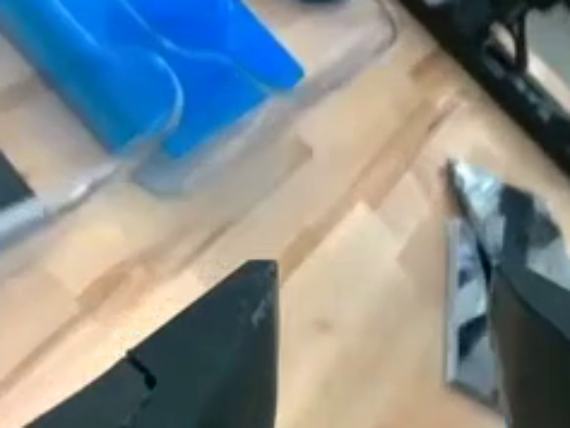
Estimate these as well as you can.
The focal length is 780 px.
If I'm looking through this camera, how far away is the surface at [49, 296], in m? 0.366 metres
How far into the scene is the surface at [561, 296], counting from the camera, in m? 0.092 metres
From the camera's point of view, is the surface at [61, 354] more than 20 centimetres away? Yes
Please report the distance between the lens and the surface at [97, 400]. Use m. 0.068 metres
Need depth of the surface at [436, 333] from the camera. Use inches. 21.5 inches
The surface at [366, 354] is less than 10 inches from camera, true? No
